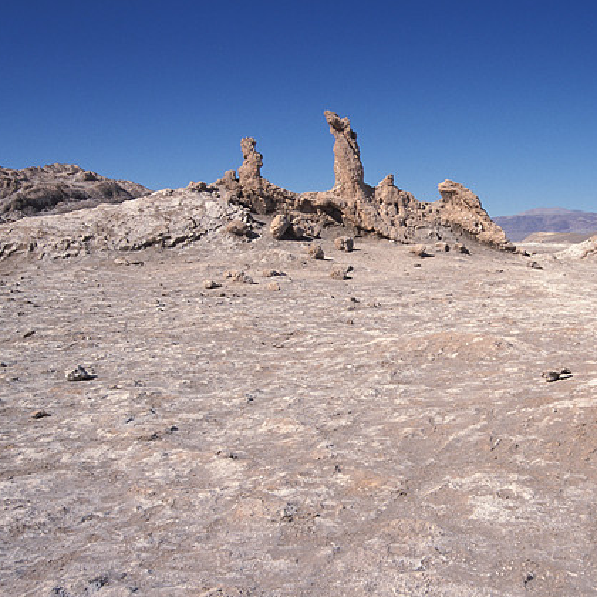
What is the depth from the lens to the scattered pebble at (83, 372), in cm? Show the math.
Edge pixels: (65, 376), (96, 375)
True size across the view ≈ 27.8 cm
Apparent size = √((96 − 65)² + (376 − 375)²) = 31 px
Focal length ≈ 580 px
Distance = focal length × true size ÷ apparent size = 580 × 27.8 ÷ 31 = 520.1 cm
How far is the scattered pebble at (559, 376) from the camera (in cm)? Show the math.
Edge pixels: (542, 377), (572, 373)
True size across the view ≈ 24.4 cm
Apparent size = √((572 − 542)² + (377 − 373)²) = 30 px
Distance = focal length × true size ÷ apparent size = 580 × 24.4 ÷ 30 = 471.7 cm
